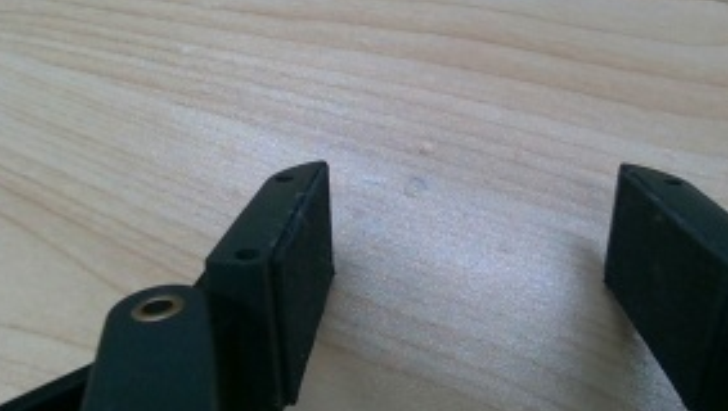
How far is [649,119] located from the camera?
0.122 metres

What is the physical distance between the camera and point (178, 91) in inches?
5.38

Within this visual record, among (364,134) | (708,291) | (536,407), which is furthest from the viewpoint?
(364,134)

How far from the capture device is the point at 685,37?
13.1 cm

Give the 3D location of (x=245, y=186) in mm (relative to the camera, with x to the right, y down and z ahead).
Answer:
(-25, -4, 123)

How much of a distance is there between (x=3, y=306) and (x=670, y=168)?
5.46 inches

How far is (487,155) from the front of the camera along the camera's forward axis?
121 mm

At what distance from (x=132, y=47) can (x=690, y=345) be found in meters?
0.137

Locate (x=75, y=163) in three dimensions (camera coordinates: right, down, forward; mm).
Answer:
(-62, -9, 130)

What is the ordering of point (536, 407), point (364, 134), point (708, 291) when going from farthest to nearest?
point (364, 134) → point (536, 407) → point (708, 291)

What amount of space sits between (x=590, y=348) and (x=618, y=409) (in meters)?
0.011

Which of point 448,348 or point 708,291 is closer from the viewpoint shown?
point 708,291

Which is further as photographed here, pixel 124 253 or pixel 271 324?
pixel 124 253

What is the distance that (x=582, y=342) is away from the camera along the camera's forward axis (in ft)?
0.333

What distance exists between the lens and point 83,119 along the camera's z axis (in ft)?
0.443

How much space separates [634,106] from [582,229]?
3.6 cm

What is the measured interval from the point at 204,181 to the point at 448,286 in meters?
0.057

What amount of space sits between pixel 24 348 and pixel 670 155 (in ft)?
0.446

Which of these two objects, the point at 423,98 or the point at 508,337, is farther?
the point at 423,98

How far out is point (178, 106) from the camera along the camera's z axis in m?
0.135

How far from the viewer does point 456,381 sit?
3.97 inches

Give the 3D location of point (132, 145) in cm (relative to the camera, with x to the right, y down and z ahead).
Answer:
(-5.1, -1.4, 13.1)

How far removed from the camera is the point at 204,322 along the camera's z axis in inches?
2.47
